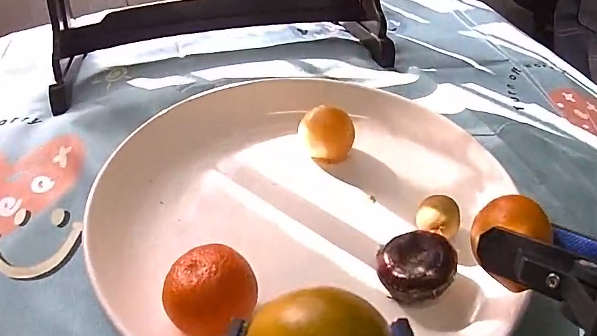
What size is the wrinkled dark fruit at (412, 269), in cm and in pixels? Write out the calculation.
Real span ≈ 4.1 cm
Edge pixels: (386, 289), (449, 242)
Apparent span = √((449 - 386)² + (289 - 242)²) = 79 px
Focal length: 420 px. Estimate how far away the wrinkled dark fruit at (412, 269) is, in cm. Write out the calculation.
Distance = focal length · real span / apparent span = 420 · 4.1 / 79 = 21.8 cm
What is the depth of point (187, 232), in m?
0.236
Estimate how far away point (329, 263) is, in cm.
22.9
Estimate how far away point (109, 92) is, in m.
0.340
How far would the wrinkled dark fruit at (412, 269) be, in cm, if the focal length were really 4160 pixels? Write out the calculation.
Distance = focal length · real span / apparent span = 4160 · 4.1 / 79 = 215.9 cm
